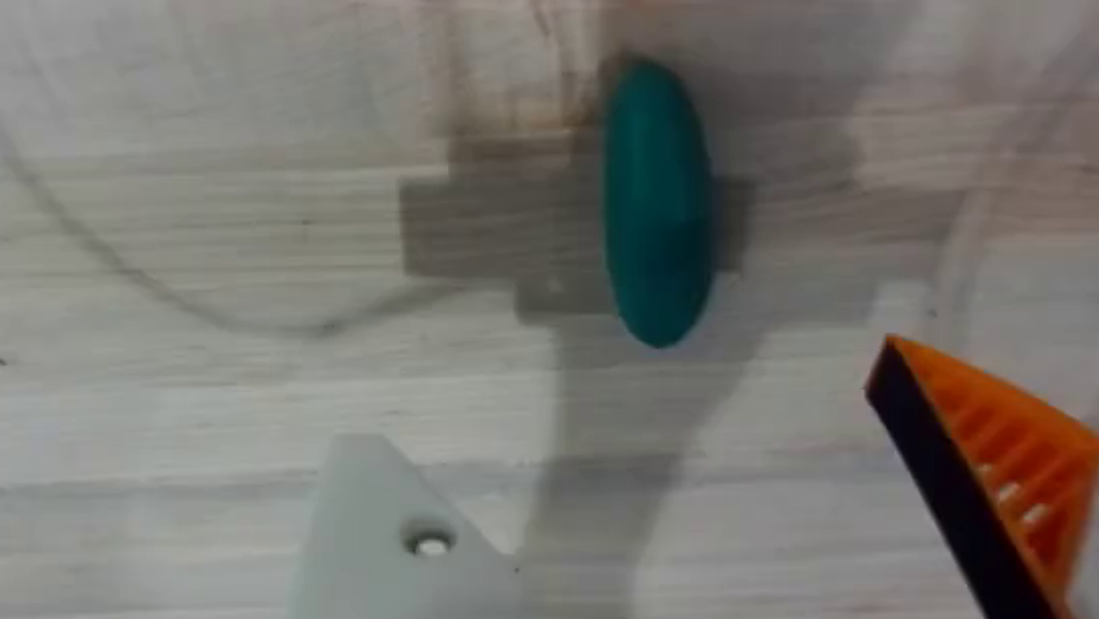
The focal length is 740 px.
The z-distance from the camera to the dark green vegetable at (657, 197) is 21.1 cm.
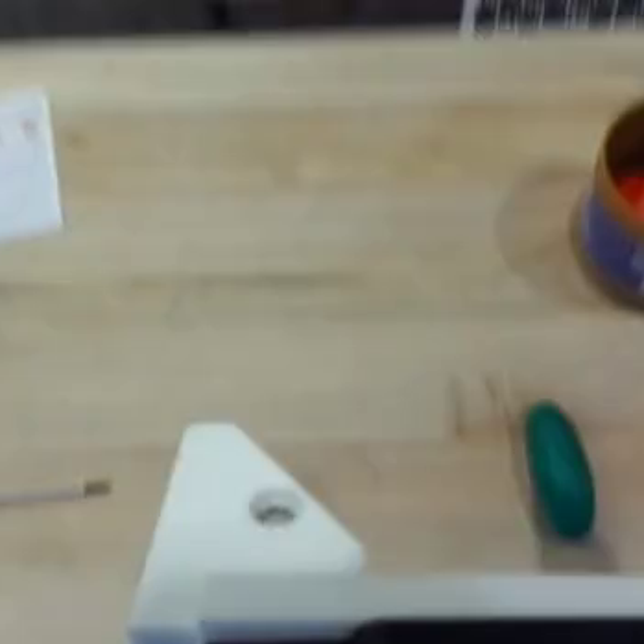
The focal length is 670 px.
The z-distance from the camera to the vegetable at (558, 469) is 40.4 cm.
